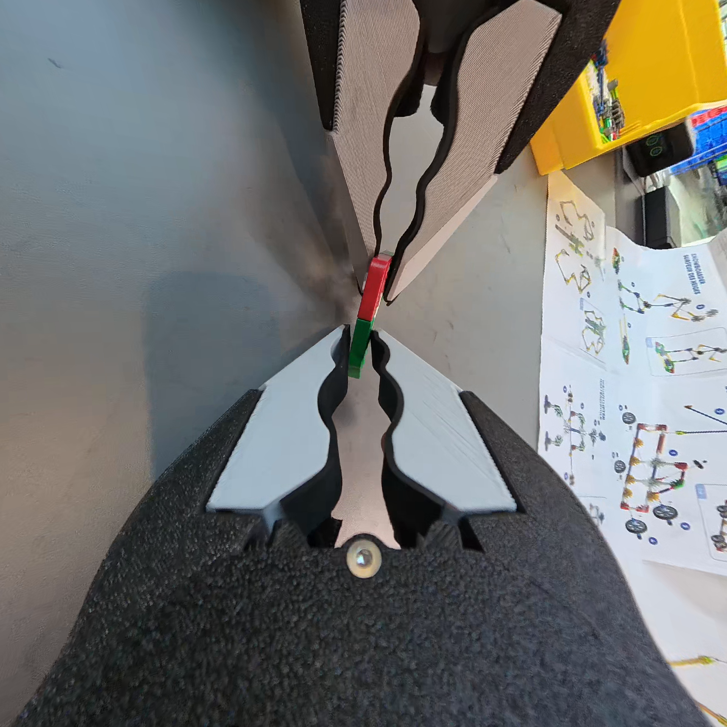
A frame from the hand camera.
Input: Can you tell how much farther the camera is from point (716, 271) than from point (92, 46)?
Output: 0.255 m
Input: What's nearer the camera in this picture, point (546, 356) or point (405, 50)?
Output: Point (405, 50)
Input: Point (712, 368) and point (652, 128): which is further from the camera?
Output: Point (712, 368)
